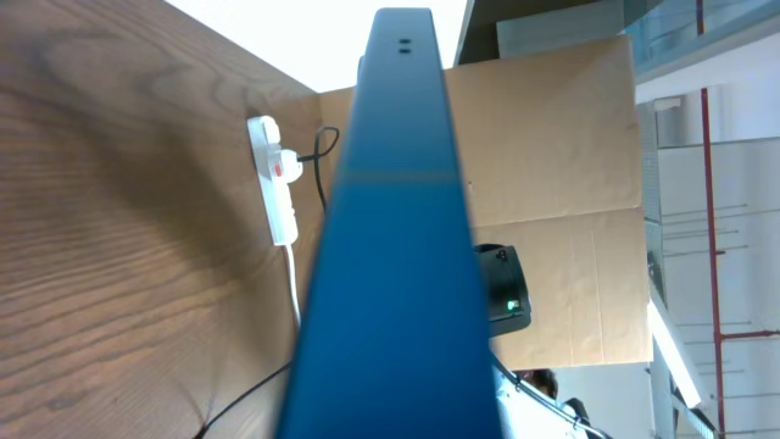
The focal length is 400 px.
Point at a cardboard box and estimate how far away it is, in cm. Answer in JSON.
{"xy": [542, 105], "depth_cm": 94.4}
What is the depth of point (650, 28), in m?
2.86
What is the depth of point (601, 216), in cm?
96.6
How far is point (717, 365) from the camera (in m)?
3.00
